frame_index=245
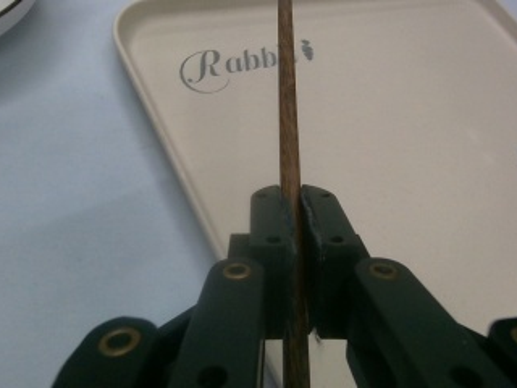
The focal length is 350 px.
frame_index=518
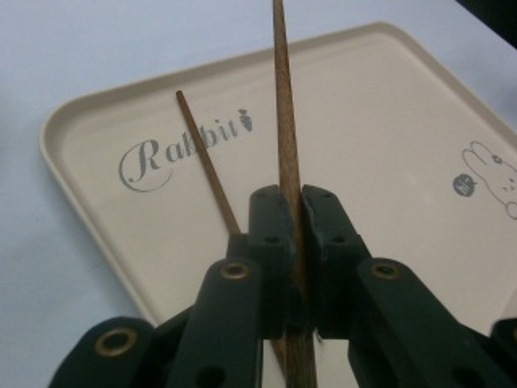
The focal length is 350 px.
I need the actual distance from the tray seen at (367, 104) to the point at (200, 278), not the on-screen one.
Approximately 8.5 inches

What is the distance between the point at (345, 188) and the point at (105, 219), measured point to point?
Approximately 6.1 inches

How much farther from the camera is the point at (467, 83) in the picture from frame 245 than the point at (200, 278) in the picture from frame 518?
4.3 inches

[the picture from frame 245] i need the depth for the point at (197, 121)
Approximately 7.4 inches

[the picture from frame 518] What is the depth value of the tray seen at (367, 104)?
Approximately 12.0 inches

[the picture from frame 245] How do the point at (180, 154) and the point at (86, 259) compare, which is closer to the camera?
The point at (86, 259)

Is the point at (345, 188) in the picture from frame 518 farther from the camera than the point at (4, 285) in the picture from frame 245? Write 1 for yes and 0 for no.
1

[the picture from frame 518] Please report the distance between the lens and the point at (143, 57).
Approximately 9.7 inches

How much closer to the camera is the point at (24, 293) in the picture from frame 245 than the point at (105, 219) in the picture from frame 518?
1.8 inches

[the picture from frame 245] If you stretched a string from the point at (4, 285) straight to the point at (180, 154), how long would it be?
Approximately 3.6 inches

